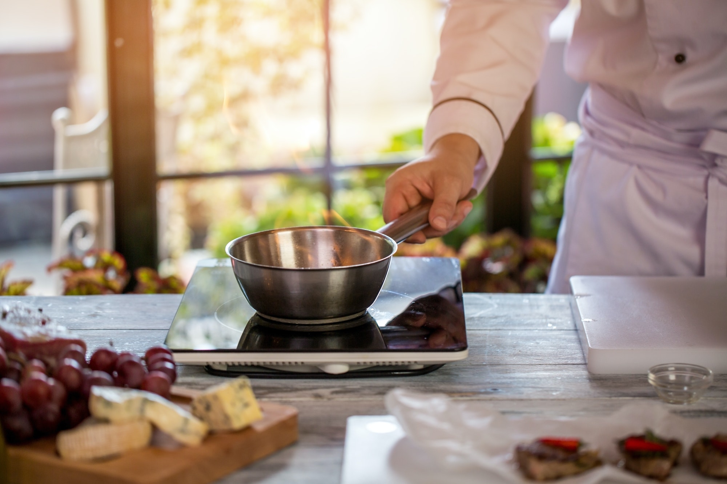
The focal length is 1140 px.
Give me the depth of the stainless steel saucepan.
1175 millimeters

Could you estimate how far the portable induction cooktop is from the camera?
1076 millimeters

For this image, is the camera closer to the cheese slice @ (147,410) or not, when compared with the small glass bowl?
yes

Which would the camera see as farther away: the spot at (698,330) or the spot at (708,232)?
the spot at (708,232)

how about the spot at (675,349), is it farther than 540 millimeters from the camera
yes

How distant is the cheese slice @ (147,410) from the stainless steel saucepan @ (318,267)?
316 millimeters

